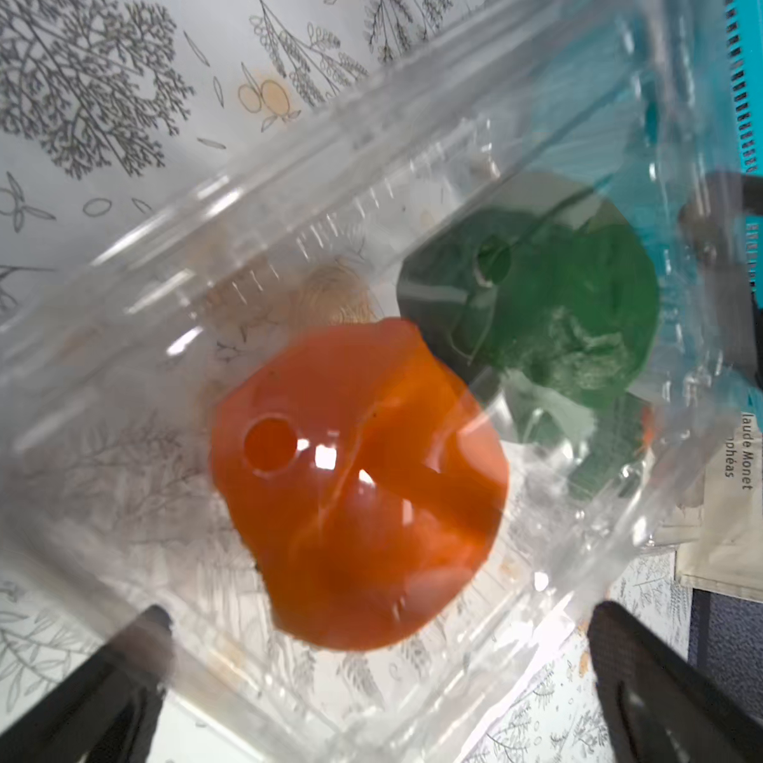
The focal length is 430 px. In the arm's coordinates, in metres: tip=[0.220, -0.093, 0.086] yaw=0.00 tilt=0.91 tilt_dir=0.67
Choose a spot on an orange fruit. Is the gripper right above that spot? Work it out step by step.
Orange fruit: at (353, 489)
Where the gripper would land: (376, 621)
Gap right in the picture ~ -0.005 m
Gap up in the picture ~ 0.028 m
Picture right, in the arm's axes = (cos(yaw), sin(yaw)) = (cos(0.00), sin(0.00)) = (1.000, 0.000)
Picture up, in the arm's axes = (-sin(yaw), cos(yaw)) = (0.000, 1.000)
Move = gap right * picture right + gap up * picture up = -0.005 * (1.000, 0.000) + 0.028 * (0.000, 1.000) = (-0.005, 0.028) m
Goal = tip + move = (0.220, -0.093) + (-0.005, 0.028) = (0.215, -0.065) m
Length of the move = sqrt((-0.005)**2 + 0.028**2) = 0.028 m
Lined up (within 0.02 m)? 0.028 >= 0.02, so no
